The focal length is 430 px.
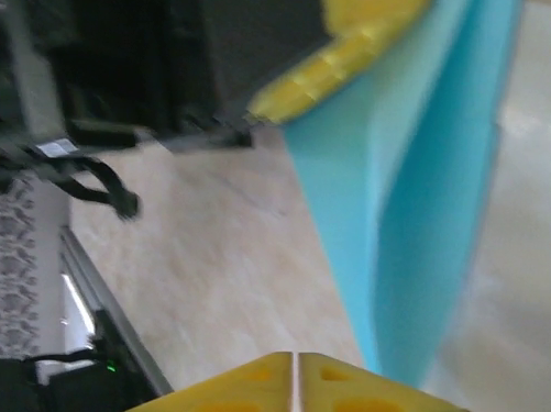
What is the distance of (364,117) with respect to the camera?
0.155m

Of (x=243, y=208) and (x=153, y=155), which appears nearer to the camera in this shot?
(x=243, y=208)

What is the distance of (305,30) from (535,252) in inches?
3.27

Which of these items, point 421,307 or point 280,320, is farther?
point 280,320

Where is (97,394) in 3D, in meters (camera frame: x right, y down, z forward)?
(-0.152, 0.162, 0.373)

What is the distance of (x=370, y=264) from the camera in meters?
0.158

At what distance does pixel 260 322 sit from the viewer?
22.3 centimetres

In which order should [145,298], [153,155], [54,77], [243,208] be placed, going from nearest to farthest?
[54,77] < [243,208] < [153,155] < [145,298]

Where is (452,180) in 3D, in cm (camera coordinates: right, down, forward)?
(5.3, -0.8, 12.8)

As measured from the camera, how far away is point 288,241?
0.199 metres

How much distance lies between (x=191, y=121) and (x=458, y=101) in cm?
7.8

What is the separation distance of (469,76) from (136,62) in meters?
0.094

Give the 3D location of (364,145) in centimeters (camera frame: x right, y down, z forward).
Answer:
(3.2, -2.2, 15.6)

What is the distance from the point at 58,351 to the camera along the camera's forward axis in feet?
2.305

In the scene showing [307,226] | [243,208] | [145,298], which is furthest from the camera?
[145,298]

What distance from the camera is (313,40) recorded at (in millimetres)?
106

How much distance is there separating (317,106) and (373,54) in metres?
0.043

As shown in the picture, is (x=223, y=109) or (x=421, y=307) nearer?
(x=223, y=109)

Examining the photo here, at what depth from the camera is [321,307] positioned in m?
0.183

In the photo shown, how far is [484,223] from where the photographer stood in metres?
0.122

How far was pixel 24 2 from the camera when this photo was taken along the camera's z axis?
10.3 cm

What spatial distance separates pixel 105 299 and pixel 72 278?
0.165 metres

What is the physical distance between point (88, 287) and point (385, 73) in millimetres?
485
